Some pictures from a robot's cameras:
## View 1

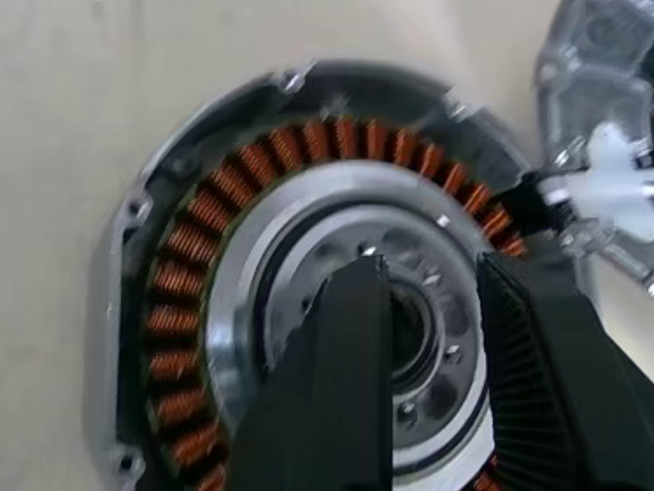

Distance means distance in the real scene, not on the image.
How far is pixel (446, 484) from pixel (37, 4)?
112 mm
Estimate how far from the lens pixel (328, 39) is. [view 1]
155 mm
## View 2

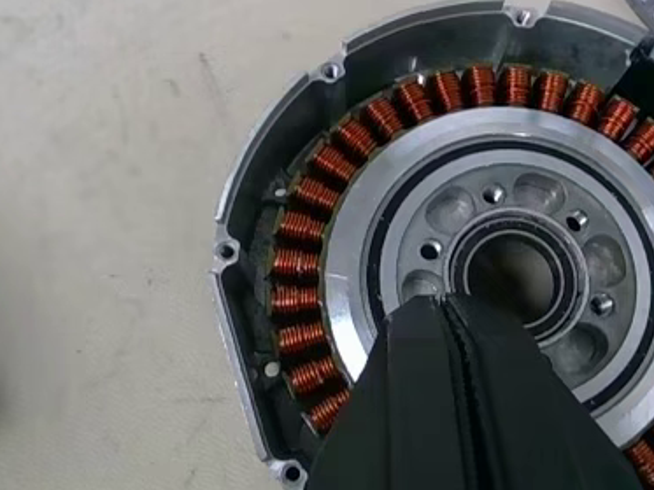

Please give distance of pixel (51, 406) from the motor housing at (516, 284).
87 mm
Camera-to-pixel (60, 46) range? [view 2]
150 mm
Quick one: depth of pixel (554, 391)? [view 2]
69 mm
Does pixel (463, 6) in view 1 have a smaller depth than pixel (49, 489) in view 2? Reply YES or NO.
NO
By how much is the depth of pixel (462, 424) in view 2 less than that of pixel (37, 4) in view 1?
60 mm
